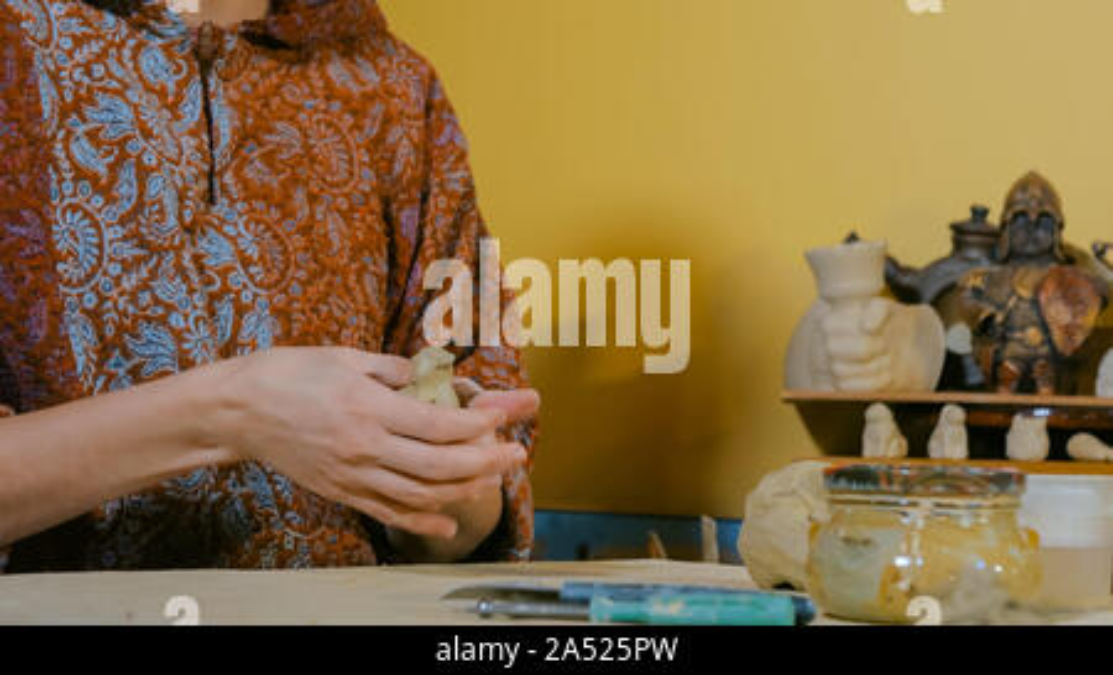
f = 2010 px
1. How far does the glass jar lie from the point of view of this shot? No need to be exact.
85 cm
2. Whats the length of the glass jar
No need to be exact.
10 cm
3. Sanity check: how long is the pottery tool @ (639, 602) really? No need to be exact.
15 cm
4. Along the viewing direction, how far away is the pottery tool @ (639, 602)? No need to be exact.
83 cm
